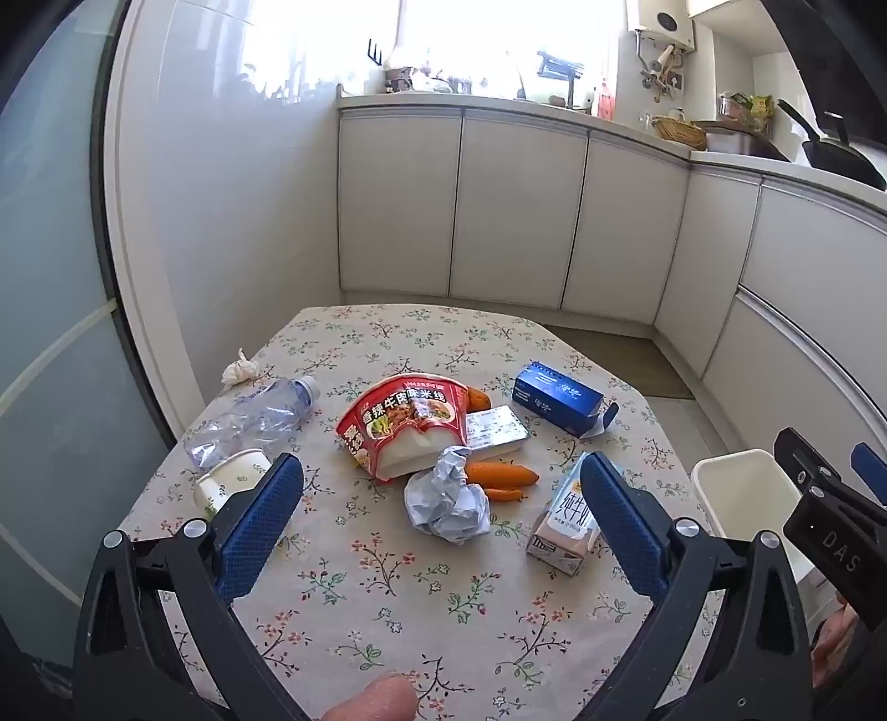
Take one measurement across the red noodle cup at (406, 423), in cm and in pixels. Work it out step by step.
Physical span ≈ 13.6 cm
Edges: (355, 458), (463, 385)
Span in pixels = √((463 - 355)² + (458 - 385)²) = 130 px
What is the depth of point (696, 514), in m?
0.270
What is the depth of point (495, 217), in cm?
101.9
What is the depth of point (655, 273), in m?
1.045
